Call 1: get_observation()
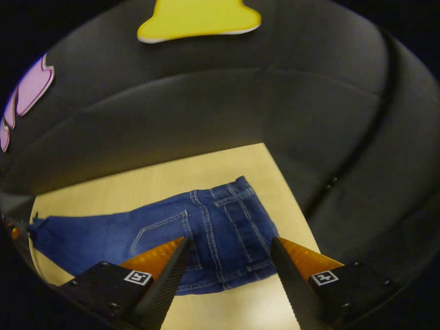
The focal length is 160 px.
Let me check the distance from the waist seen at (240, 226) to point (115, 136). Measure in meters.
0.288 meters.
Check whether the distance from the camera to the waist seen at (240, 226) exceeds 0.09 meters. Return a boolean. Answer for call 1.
True
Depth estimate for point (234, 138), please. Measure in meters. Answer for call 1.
0.360 meters.
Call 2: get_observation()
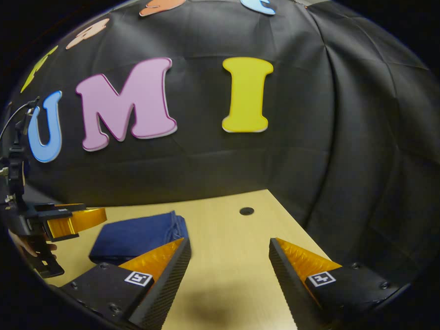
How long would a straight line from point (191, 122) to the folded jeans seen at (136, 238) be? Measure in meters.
0.467 meters.
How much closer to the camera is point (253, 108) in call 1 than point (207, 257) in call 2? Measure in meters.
0.072 meters.
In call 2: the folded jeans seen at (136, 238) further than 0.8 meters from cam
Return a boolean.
False
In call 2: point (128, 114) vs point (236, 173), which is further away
Point (236, 173).
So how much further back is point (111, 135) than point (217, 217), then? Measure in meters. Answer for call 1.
0.034 meters.
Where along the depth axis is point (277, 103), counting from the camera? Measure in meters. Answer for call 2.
0.508 meters.
